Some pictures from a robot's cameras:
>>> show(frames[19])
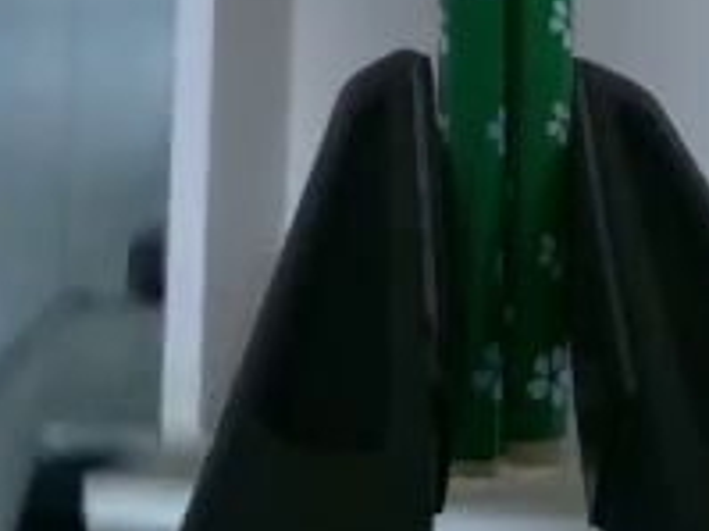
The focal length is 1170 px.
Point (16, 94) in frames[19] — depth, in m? 1.083m
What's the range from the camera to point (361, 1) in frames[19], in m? 0.656m
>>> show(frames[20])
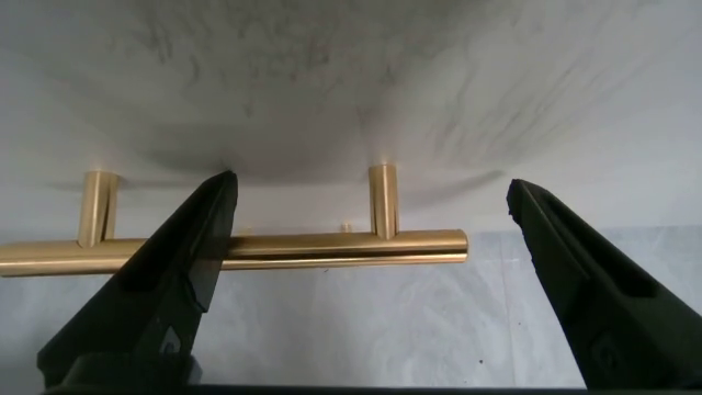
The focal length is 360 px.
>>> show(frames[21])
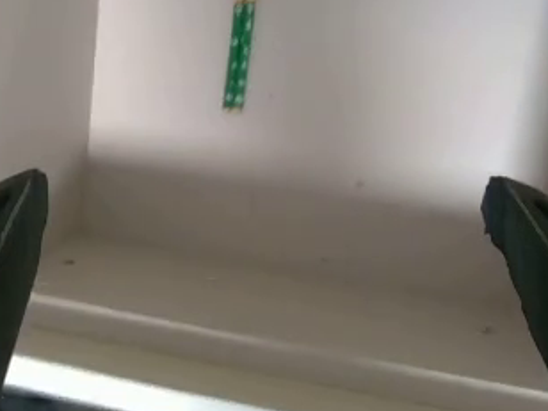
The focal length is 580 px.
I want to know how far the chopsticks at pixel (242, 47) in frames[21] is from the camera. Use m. 0.404m
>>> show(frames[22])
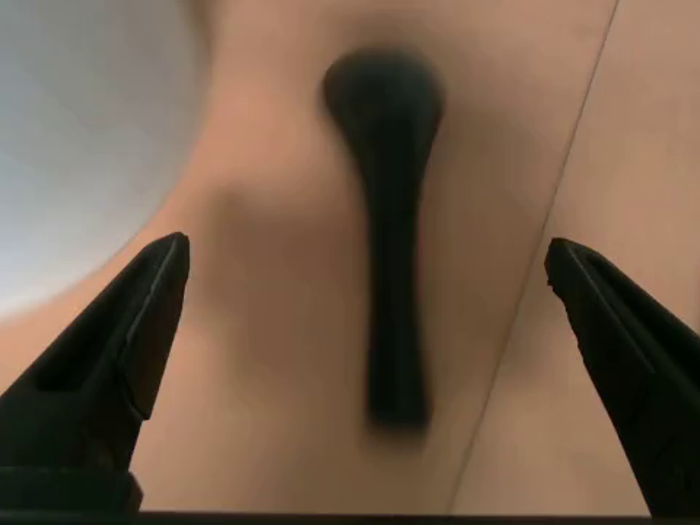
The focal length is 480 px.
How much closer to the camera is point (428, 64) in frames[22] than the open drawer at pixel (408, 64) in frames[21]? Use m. 0.187m
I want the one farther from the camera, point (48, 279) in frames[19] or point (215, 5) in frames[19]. Point (48, 279) in frames[19]
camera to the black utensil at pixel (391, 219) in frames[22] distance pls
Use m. 0.193m
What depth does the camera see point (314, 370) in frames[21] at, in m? 0.297m
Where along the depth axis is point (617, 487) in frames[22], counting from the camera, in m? 0.174m
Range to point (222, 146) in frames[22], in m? 0.192m
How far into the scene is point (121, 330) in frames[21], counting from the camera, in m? 0.304m
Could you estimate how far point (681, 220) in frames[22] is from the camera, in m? 0.211m
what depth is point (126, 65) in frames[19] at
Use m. 1.057m
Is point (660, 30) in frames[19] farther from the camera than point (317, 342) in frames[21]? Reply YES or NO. YES
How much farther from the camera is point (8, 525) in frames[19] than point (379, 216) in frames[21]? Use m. 0.440m
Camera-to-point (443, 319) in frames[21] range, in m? 0.383m
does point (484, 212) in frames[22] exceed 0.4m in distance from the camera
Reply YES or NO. NO
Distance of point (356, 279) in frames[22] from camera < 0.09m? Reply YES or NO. NO
